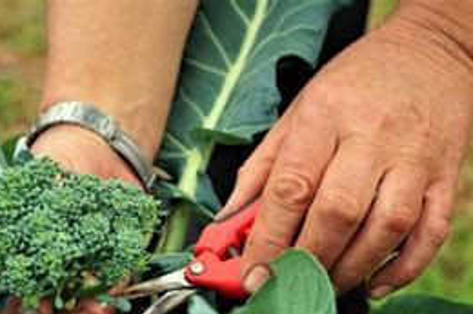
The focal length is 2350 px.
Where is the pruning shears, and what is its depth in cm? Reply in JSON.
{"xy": [202, 267], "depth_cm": 119.9}
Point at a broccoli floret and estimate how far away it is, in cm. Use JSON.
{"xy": [53, 233], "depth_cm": 115.0}
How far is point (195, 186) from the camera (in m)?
1.326
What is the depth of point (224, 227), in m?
1.215
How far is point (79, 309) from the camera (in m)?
1.180
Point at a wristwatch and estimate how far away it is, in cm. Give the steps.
Location: (99, 127)
Opposite edges: (46, 109), (155, 175)
Span in pixels = sqrt((155 - 46)^2 + (175 - 109)^2) = 127 px
Actual span ≈ 6.9 cm
Depth = focal length * actual span / span in pixels = 2350 * 6.9 / 127 = 127.7 cm
